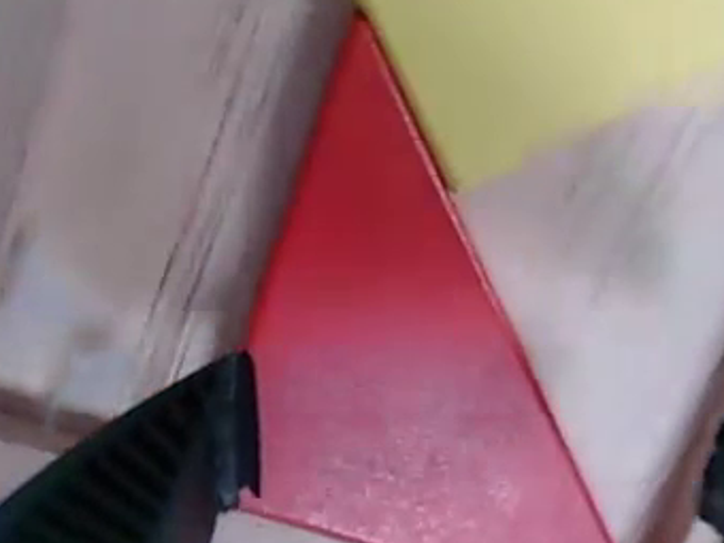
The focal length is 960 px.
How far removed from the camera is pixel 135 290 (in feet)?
0.474

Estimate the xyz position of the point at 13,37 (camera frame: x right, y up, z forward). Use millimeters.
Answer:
(-48, 32, 129)

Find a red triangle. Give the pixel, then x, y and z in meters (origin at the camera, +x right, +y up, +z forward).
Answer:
[401,392], at (0.006, -0.019, 0.150)

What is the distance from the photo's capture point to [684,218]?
0.151 m

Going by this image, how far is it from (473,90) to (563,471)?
0.203 ft

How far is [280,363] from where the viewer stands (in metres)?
0.147

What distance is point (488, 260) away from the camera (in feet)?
0.486

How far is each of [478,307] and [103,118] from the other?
6.2cm

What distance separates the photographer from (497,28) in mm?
136

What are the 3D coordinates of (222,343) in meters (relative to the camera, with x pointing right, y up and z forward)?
(-0.022, -0.011, 0.149)

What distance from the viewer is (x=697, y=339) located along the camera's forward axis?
0.513 ft

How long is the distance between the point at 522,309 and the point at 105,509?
0.247 ft

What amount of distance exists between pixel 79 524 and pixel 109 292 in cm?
5.4

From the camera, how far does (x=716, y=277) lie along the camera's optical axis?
0.154 m

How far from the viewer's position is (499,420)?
0.154 m
